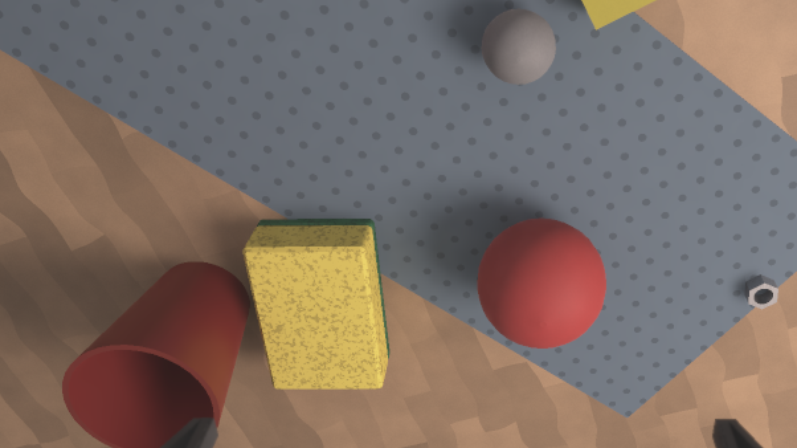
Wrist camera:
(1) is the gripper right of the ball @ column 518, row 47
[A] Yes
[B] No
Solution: B
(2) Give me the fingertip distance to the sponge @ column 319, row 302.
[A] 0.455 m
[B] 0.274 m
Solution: B
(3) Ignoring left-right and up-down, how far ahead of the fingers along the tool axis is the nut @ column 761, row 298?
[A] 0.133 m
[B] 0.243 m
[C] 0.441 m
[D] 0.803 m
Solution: B
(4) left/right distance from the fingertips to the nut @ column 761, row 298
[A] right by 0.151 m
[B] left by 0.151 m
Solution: A
